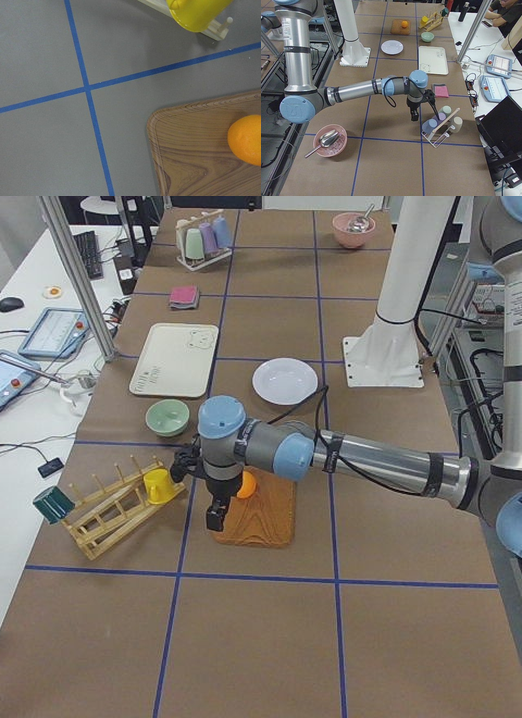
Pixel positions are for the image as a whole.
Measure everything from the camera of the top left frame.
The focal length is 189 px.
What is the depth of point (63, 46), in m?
0.360
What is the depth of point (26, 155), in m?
0.361
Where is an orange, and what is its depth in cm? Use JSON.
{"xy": [246, 139], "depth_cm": 27.0}
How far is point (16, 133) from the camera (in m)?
0.364
